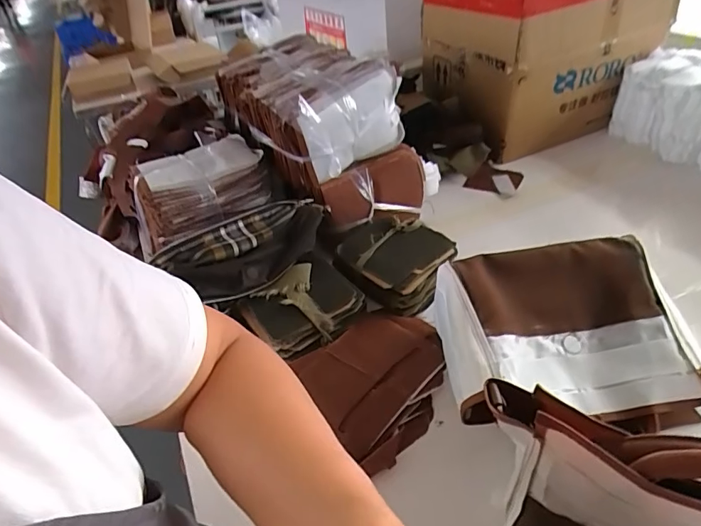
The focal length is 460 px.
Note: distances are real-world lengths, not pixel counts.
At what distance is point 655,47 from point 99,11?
7.871 feet

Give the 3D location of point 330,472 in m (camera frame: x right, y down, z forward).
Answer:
(-0.010, 0.101, 0.223)

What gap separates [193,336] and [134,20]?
2.364 meters

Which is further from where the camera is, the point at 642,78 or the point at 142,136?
the point at 642,78

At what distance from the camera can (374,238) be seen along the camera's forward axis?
0.691 meters

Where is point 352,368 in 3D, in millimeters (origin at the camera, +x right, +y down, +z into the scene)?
(2, 130, 572)

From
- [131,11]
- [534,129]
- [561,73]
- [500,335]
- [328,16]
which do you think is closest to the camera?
[500,335]

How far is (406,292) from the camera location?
632 mm

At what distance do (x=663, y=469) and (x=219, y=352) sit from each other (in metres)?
0.276

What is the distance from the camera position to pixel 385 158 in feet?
2.514

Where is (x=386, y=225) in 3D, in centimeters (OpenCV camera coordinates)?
(5.5, -5.8, 71.5)

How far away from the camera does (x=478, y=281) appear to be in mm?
514

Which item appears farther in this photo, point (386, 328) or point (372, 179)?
point (372, 179)

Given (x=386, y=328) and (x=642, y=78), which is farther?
(x=642, y=78)

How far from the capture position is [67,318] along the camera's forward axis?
20.7 centimetres

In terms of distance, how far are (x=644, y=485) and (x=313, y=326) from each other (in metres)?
0.392

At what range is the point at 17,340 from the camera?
0.603ft

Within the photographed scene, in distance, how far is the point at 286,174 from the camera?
2.449 feet

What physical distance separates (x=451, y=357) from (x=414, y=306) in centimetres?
14.4

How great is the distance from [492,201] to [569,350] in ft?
1.302

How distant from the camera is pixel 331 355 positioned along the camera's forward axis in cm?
59.5

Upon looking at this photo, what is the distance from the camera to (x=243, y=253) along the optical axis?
61.8 centimetres

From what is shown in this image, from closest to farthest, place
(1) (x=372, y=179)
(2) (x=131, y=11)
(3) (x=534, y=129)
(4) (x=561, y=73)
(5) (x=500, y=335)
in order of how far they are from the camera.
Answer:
(5) (x=500, y=335), (1) (x=372, y=179), (4) (x=561, y=73), (3) (x=534, y=129), (2) (x=131, y=11)
